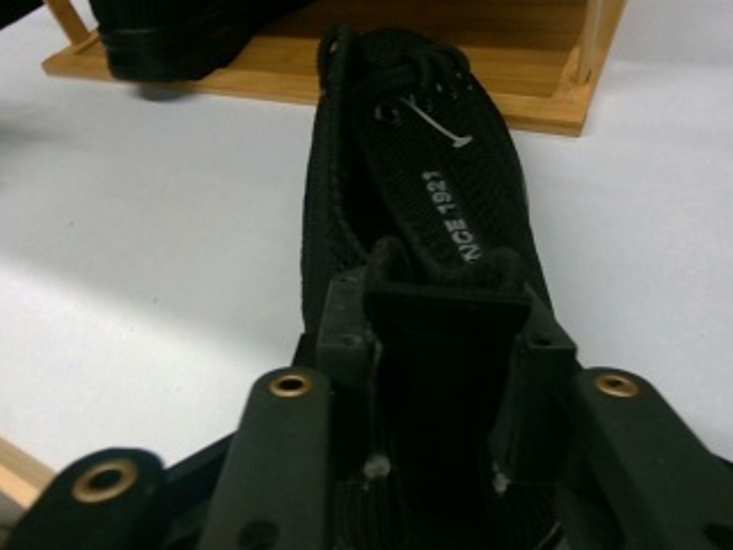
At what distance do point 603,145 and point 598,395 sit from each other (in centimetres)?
22.6

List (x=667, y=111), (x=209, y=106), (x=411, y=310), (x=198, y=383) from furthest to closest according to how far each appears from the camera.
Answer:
(x=209, y=106), (x=667, y=111), (x=198, y=383), (x=411, y=310)

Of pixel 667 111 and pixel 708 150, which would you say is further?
pixel 667 111

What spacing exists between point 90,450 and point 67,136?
0.267 meters

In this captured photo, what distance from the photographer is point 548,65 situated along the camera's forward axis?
0.999 feet

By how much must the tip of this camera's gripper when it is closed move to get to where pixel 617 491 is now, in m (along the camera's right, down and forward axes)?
(0.017, 0.018, -0.056)

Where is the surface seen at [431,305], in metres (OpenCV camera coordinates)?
(0.011, 0.005, 0.084)

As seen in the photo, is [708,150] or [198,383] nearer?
[198,383]

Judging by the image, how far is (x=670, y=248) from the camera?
0.686 feet

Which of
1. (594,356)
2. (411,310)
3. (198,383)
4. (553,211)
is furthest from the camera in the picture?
(553,211)

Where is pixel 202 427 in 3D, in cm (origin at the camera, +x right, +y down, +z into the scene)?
(-6.5, 6.1, 19.9)

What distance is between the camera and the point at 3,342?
250mm

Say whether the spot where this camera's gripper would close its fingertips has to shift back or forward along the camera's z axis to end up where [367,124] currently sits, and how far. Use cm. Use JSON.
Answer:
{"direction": "forward", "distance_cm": 8.1}

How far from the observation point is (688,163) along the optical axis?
237 millimetres

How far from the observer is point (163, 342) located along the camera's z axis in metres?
0.230

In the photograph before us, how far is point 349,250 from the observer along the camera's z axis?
0.145 metres

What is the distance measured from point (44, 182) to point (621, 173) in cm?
35.7

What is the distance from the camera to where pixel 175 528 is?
0.063m

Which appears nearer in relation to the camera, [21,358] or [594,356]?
[594,356]

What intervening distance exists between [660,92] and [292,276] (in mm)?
229

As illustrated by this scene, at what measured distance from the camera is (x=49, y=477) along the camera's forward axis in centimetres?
19.8

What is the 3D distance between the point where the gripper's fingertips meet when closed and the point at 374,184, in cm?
7.7

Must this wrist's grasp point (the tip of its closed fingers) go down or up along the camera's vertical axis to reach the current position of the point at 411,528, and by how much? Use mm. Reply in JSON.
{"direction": "down", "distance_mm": 43}

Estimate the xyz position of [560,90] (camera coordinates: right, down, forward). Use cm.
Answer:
(10.9, -10.4, 27.7)

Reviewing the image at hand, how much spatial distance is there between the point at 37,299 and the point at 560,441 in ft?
0.910

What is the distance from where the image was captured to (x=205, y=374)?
0.215 m
